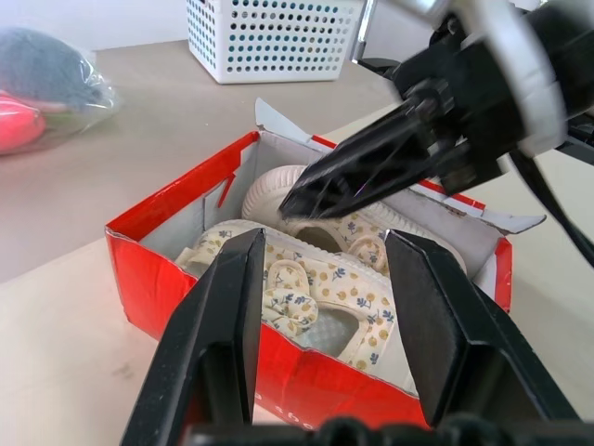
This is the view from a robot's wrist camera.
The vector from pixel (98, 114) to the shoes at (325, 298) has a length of 26.8 cm.
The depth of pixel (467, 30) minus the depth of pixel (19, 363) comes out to -6.0 cm.
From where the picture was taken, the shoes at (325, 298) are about 20.4 cm away.
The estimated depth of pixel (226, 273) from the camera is 7.2 cm.
